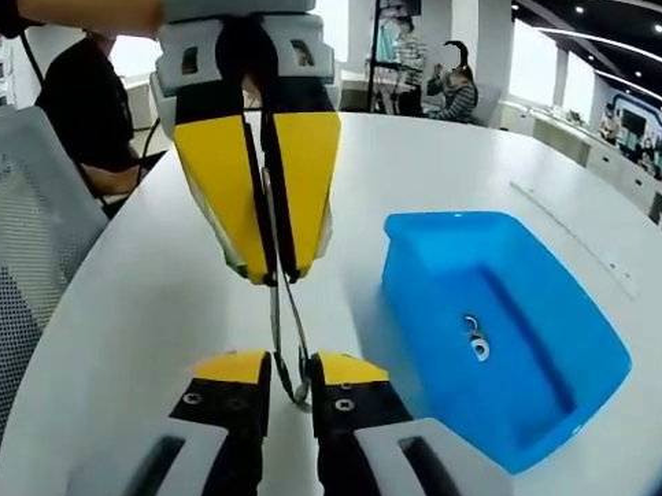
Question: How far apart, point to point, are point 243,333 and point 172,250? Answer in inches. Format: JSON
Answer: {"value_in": 4.2}

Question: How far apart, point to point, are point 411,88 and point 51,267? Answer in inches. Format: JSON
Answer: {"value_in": 97.6}

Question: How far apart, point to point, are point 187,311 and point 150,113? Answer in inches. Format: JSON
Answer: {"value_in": 162.7}

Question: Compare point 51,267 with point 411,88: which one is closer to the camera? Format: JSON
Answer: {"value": "point 51,267"}

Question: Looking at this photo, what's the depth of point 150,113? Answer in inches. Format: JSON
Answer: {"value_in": 119.9}

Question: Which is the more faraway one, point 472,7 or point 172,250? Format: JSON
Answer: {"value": "point 472,7"}

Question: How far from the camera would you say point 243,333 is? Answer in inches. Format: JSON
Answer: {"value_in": 6.4}

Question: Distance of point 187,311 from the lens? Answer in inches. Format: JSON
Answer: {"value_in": 6.7}

